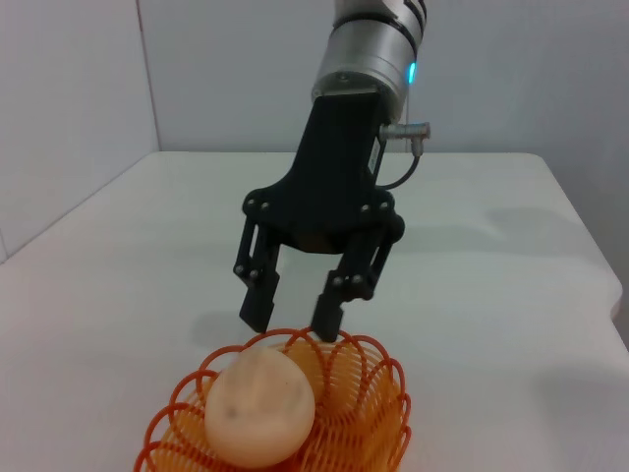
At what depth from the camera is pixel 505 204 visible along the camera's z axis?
28.37 inches

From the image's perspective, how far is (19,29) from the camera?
61.5 cm

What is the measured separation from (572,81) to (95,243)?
66.4 cm

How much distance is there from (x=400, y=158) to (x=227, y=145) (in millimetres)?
269

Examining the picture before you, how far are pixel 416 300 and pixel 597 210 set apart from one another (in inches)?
20.87

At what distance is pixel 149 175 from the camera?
33.33 inches

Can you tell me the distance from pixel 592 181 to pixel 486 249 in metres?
0.387

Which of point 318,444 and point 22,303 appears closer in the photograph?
point 318,444

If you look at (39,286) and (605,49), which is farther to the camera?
(605,49)

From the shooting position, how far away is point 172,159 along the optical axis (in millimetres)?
913

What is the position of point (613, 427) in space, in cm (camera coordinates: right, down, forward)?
(19.2, 11.9, 38.0)

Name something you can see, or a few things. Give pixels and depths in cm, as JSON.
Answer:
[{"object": "pastry", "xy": [260, 407], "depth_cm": 32.5}, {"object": "basket", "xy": [378, 394], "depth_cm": 37.4}]

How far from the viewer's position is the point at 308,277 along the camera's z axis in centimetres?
56.6

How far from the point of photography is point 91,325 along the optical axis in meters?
0.500

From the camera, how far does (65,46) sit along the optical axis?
696mm

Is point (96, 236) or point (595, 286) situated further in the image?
point (96, 236)

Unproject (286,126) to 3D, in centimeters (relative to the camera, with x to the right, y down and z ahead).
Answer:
(-3.3, -17.1, 91.2)

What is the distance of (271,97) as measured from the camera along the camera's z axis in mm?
894
